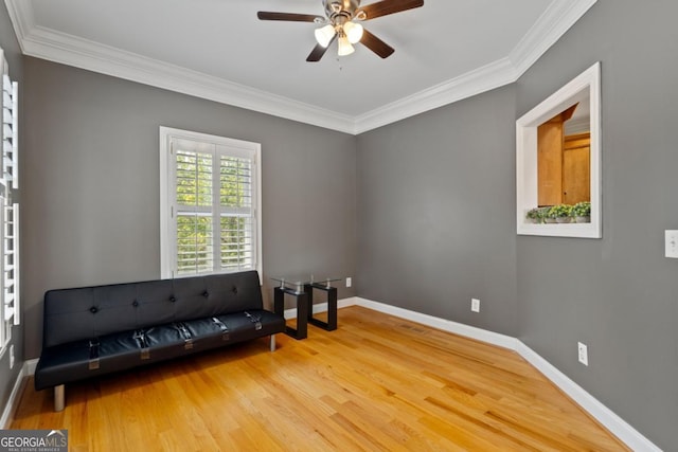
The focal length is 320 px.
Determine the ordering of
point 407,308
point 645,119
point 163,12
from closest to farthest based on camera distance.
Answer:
point 645,119 → point 163,12 → point 407,308

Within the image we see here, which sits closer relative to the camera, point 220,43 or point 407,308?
point 220,43

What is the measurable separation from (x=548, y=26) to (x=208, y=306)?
3683 mm

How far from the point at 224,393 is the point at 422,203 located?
2818mm

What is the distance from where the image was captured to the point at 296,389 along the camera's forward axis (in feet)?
7.73

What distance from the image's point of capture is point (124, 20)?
2387 mm

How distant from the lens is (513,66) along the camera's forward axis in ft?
9.62

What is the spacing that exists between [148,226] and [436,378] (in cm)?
286

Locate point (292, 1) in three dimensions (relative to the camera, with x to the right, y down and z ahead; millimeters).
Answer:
(-318, -1549, 2211)

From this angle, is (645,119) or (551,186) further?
(551,186)

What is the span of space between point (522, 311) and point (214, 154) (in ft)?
11.2

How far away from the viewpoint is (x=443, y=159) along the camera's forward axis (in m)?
3.63

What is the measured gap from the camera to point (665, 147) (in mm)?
1565

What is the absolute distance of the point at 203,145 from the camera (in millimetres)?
3326

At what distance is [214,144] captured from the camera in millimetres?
3398

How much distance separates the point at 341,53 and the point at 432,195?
201 cm

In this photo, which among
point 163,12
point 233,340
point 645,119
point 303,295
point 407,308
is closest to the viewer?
point 645,119

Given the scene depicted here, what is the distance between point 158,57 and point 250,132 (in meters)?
1.10

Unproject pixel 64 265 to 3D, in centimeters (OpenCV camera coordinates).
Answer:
(-226, 32, 263)

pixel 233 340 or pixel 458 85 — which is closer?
pixel 233 340

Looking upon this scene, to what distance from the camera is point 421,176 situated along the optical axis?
3877 mm

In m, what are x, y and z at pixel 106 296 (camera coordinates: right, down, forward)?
(-1.92, 0.59, 2.65)

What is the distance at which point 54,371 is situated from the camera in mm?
1980
